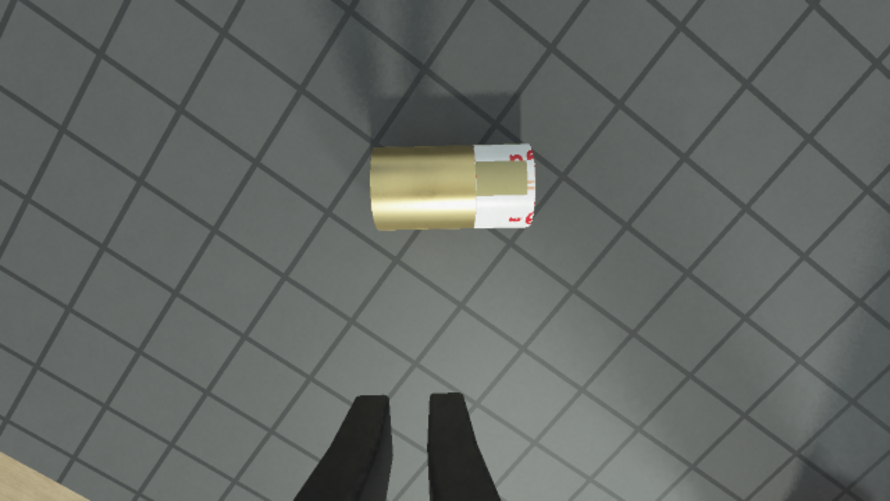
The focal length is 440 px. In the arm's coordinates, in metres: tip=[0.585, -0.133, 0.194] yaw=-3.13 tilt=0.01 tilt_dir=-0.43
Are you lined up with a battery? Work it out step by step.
Battery: at (452, 187)
Spot straight below the gripper: (428, 292)
Error right in the image ≈ 0.013 m
Error up in the image ≈ 0.051 m
Image right, in the arm's axes = (cos(yaw), sin(yaw)) = (cos(-3.13), sin(-3.13)) = (-1.000, -0.012)
Image up, in the arm's axes = (-sin(yaw), cos(yaw)) = (0.012, -1.000)
Move = error right × image right + error up × image up = 0.013 × (-1.000, -0.012) + 0.051 × (0.012, -1.000) = (-0.012, -0.051) m
Goal = tip + move = (0.585, -0.133) + (-0.012, -0.051) = (0.573, -0.184) m
Distance to move = √((-0.012)² + (-0.051)²) = 0.052 m
Lined up (within 0.02 m)? 0.052 ≥ 0.02, so no
